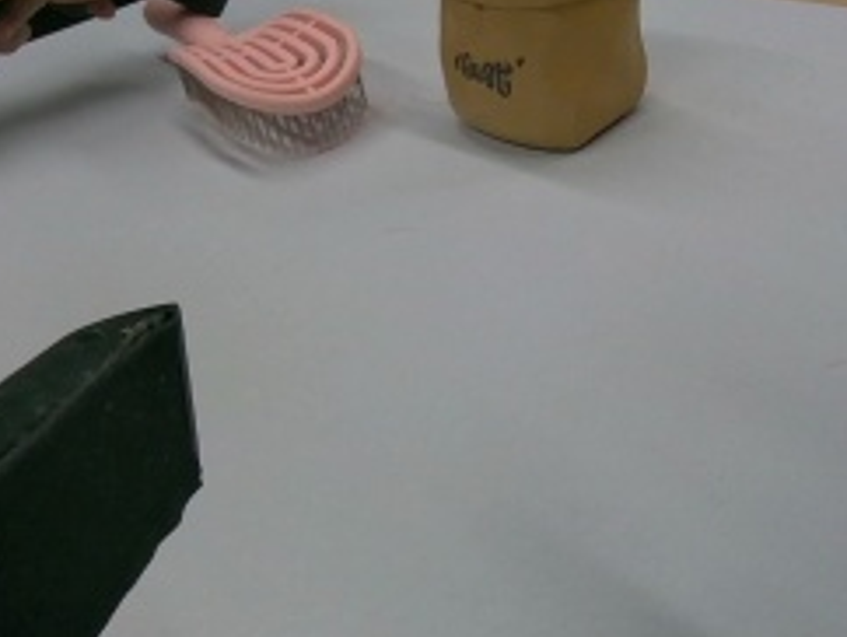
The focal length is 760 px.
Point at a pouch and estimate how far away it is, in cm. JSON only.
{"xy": [544, 33], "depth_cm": 27.0}
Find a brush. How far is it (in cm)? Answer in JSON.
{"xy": [281, 61], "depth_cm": 34.1}
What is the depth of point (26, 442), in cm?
6.1
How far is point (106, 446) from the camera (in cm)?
7.1
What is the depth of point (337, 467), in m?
0.19
